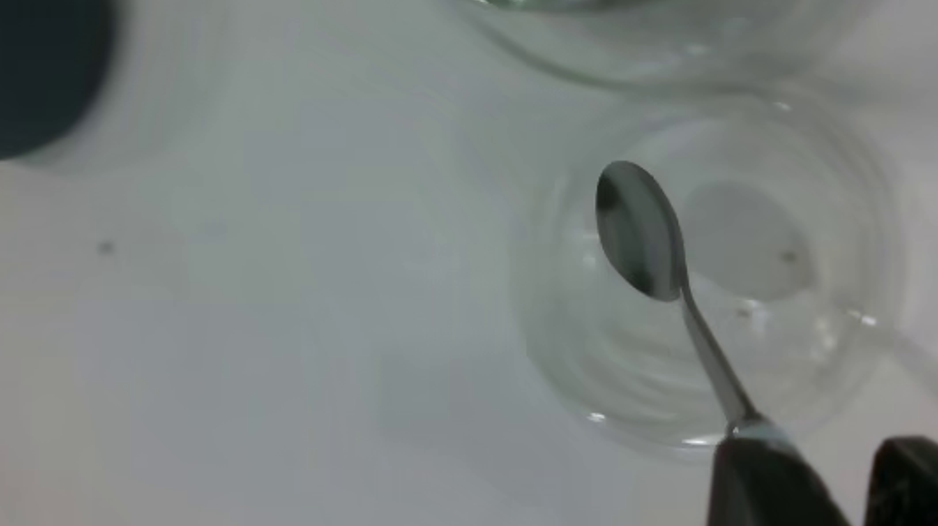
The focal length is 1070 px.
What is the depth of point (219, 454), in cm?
33.9
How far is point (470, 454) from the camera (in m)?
0.290
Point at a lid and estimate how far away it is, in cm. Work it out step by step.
Position in the image: (714, 269)
Endpoints: (514, 284), (895, 259)
Size in the image = √((895 - 514)² + (284 - 259)²) = 382 px
Real size ≈ 9.2 cm
Depth = focal length × real size / size in the image = 1070 × 9.2 / 382 = 25.8 cm
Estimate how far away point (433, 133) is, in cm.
30.7
